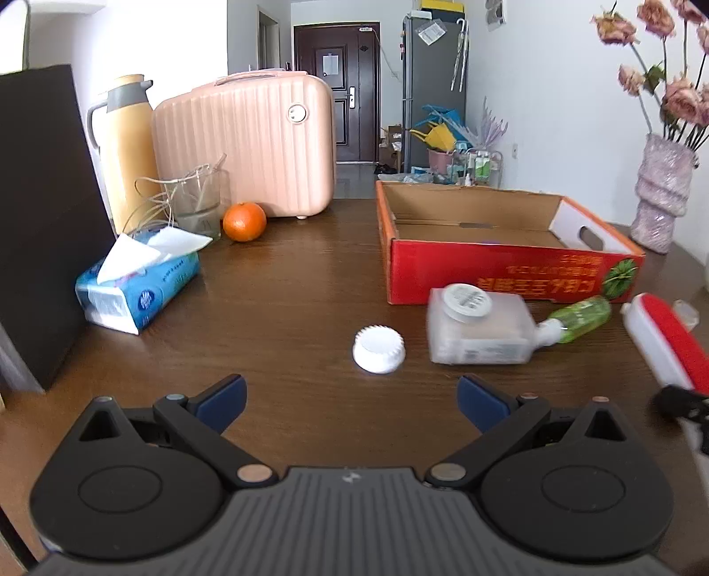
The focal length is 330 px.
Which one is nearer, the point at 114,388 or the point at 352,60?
the point at 114,388

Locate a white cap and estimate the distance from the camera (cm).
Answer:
(379,349), 25.7 cm

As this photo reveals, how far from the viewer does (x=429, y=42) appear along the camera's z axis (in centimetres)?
222.9

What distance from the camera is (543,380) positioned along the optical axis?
0.237 m

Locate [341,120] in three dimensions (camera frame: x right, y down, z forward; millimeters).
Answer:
(-159, -2468, 4225)

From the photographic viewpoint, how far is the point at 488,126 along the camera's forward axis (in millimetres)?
2029

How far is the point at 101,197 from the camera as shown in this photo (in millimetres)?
343

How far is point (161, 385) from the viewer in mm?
237

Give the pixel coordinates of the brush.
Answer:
[669, 346]

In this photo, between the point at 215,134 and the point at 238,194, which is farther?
the point at 238,194

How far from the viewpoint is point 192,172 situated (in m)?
0.459

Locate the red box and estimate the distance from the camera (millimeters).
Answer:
(510, 270), 302 millimeters

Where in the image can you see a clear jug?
(481, 328)

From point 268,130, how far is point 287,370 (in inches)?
14.26

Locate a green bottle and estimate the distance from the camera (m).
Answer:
[578,316], 0.260 m

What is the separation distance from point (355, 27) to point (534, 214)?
15.008ft

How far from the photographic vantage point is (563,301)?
32.4 centimetres

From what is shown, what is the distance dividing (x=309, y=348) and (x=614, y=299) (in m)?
0.368

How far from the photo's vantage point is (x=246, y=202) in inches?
19.84

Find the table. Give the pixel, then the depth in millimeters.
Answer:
(288,284), 367 millimeters

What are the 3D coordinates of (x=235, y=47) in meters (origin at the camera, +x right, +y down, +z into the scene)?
(-0.993, -2.098, 2.099)

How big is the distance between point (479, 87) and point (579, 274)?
2.535m

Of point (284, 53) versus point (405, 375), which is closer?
point (405, 375)
